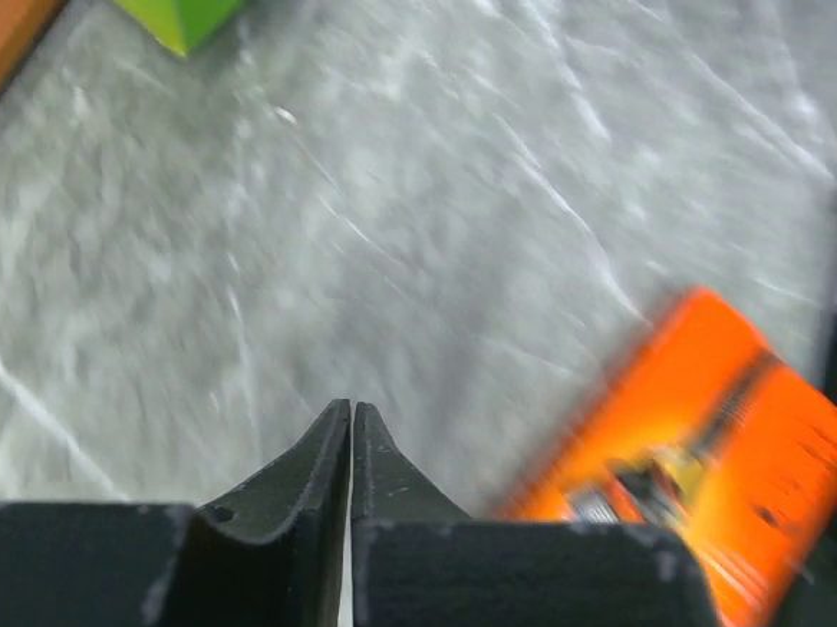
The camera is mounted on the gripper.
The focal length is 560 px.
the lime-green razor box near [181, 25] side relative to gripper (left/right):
left
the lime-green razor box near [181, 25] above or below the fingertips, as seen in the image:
above
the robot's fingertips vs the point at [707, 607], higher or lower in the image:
higher
